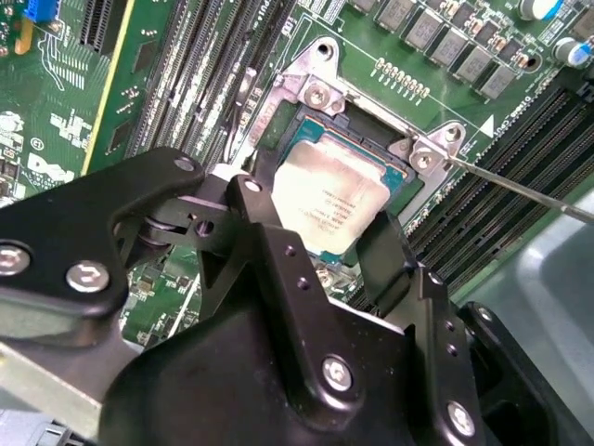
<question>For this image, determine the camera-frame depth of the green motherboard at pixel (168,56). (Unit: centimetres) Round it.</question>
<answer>13 centimetres</answer>
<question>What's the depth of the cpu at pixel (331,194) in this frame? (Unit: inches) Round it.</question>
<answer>6 inches</answer>
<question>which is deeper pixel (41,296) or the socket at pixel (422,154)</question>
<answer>The socket at pixel (422,154)</answer>
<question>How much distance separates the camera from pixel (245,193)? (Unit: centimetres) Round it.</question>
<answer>11 centimetres</answer>
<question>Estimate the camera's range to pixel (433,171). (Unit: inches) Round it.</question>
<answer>6 inches</answer>
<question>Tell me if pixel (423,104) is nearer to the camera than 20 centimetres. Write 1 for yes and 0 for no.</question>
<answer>1</answer>
